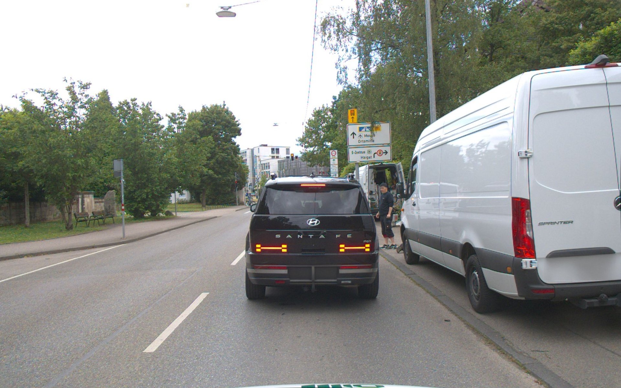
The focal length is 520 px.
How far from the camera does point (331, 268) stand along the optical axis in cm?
671

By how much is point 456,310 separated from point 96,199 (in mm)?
42830

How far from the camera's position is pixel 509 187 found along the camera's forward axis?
5480 mm

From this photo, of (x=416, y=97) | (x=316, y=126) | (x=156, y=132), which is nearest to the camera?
(x=416, y=97)

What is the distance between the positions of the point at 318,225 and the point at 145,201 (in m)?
29.4

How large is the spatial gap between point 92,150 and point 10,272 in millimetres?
12129

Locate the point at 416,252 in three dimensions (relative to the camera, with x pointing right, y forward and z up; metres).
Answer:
(2.03, 10.51, -1.19)

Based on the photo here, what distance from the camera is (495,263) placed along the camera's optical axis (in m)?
5.78

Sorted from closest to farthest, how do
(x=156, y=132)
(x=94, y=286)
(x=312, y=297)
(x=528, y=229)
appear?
(x=528, y=229), (x=312, y=297), (x=94, y=286), (x=156, y=132)

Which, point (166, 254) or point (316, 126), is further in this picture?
point (316, 126)

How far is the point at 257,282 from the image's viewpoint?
6888 millimetres

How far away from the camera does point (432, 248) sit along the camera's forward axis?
28.8 ft

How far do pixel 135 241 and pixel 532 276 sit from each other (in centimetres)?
1764

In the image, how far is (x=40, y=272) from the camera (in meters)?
11.9

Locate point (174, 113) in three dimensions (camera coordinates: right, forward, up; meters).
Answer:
(-9.76, 36.07, 5.12)

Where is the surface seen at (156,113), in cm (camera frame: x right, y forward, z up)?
(-1025, 3368, 475)

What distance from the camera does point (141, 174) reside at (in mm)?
33340

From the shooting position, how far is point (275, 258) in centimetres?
676

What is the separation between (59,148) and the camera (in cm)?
2231

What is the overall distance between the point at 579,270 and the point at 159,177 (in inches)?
1222

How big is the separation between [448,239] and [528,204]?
2713 mm

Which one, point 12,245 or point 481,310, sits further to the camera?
point 12,245

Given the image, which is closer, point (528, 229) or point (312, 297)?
point (528, 229)
